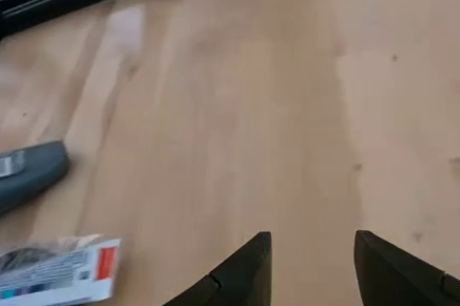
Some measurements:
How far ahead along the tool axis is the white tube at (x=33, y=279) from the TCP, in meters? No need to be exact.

0.06

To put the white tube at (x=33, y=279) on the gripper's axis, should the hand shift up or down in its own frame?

down

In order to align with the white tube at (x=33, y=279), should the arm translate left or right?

left

